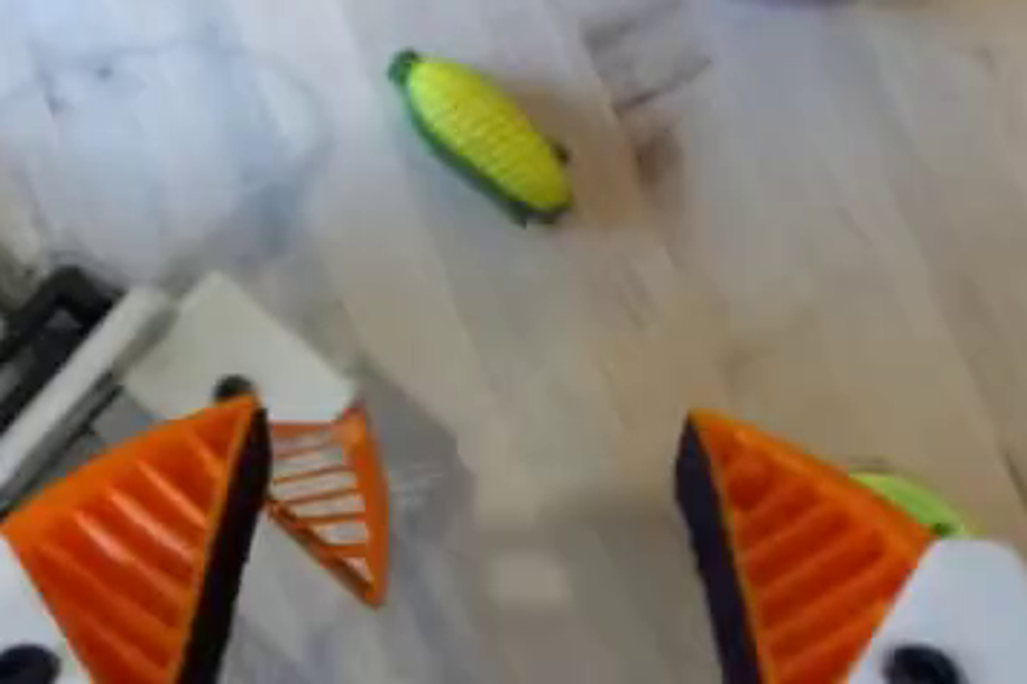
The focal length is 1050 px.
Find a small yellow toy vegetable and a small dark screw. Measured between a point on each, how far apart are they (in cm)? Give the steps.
Small yellow toy vegetable: at (476, 127), depth ≈ 43.6 cm
Small dark screw: at (924, 673), depth ≈ 12.8 cm
Gap across the image ≈ 16.1 cm
Depth gap = 43.6 - 12.8 = 30.8 cm
Straight-line distance = sqrt(gap across the image^2 + depth gap^2) = sqrt(16.1^2 + 30.8^2) = 34.8 cm
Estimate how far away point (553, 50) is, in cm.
46.6
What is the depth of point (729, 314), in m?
0.451
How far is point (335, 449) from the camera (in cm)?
30.3
